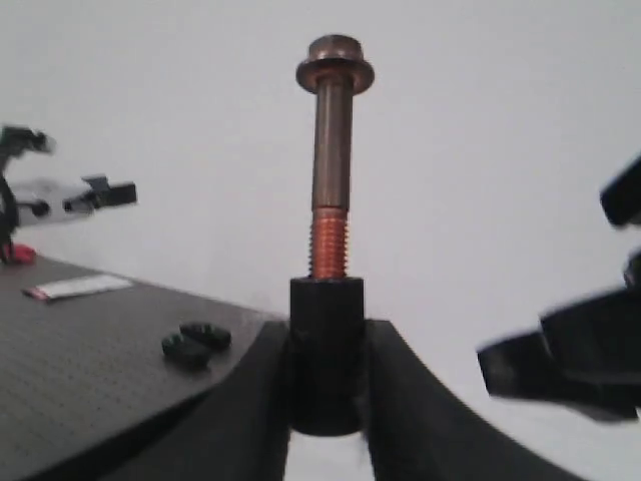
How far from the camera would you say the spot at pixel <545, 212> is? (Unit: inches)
21.6in

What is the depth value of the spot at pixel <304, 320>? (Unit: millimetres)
110mm

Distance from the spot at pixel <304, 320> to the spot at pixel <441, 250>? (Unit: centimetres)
51.0cm

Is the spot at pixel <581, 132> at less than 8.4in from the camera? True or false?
False

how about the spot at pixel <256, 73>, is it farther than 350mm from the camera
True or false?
True

